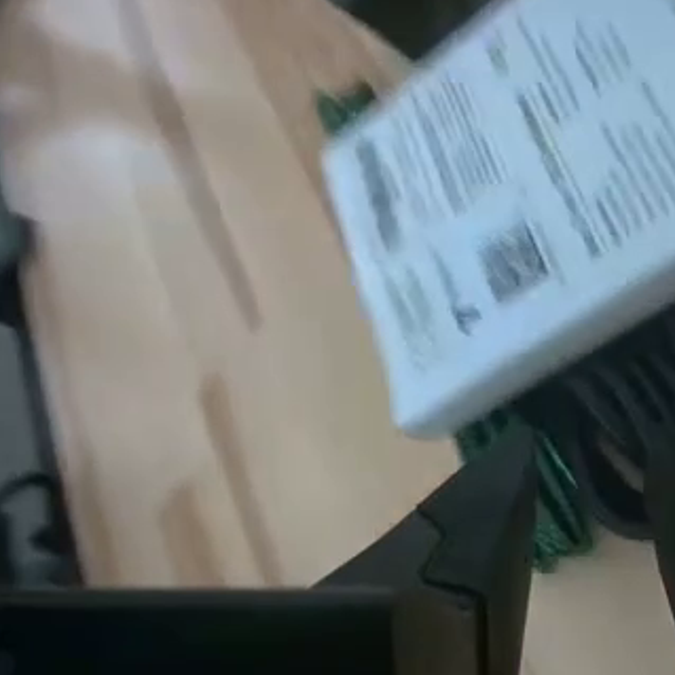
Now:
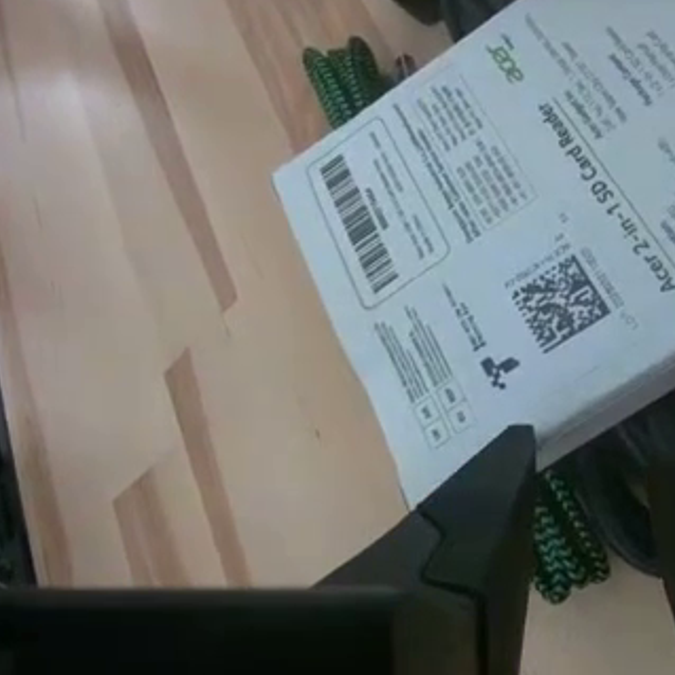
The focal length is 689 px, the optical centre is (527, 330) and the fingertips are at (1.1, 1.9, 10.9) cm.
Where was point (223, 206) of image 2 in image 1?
[248, 239]
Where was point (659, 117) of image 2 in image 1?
[605, 105]
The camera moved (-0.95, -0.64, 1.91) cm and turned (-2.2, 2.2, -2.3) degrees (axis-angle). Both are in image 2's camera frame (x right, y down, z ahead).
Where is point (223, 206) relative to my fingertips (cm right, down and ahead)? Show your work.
Match in image 1: (248, 239)
Lens distortion: small
With the camera's turn undone = (248, 239) rotated by (2.2, -2.2, 2.3) degrees = (219, 198)
Shift in y = 198 - 206 = -8 px, too small to triangulate
Estimated depth ≈ 23.8 cm
Right of the camera = (x - centre x) · depth / focal length = (223 - 527) · 23.8 / 689 = -10.5 cm
Down from the camera = (y - centre y) · depth / focal length = (206 - 330) · 23.8 / 689 = -4.3 cm
Offset = (right, down, depth) - fingertips = (-10.5, -4.3, 23.8) - (1.1, 1.9, 10.9) = (-11.6, -6.2, 12.9) cm
Would the fingertips close on that exact spot? no
